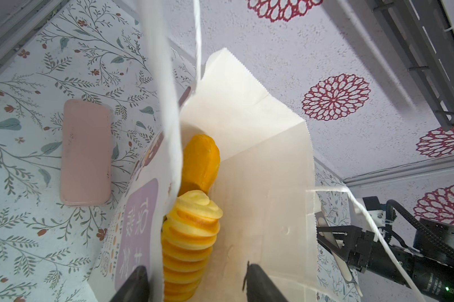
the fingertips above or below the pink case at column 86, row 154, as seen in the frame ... below
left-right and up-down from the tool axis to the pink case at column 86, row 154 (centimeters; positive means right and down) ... (-17.6, 3.0)
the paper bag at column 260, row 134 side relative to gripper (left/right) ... right
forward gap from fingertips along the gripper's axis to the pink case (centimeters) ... 22.0
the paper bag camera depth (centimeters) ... 22.2
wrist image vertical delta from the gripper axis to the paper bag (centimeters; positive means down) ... -2.1
